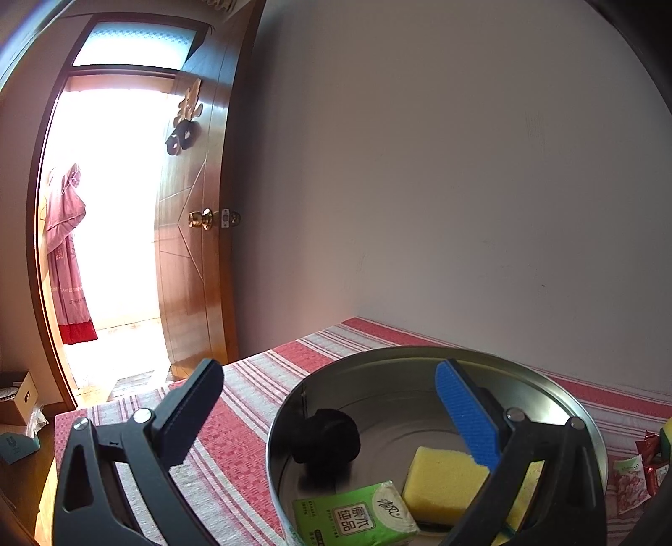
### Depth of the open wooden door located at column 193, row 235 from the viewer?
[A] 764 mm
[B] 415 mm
A

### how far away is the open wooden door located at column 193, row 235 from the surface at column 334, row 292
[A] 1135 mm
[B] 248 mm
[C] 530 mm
C

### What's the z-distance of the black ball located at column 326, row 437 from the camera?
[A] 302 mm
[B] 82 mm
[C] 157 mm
C

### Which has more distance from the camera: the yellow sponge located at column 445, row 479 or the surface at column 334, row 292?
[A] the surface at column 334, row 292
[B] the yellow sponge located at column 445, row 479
A

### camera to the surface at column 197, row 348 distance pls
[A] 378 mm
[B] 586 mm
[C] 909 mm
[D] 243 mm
C

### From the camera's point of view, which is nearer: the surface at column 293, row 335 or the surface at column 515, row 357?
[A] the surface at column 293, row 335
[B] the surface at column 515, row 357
B

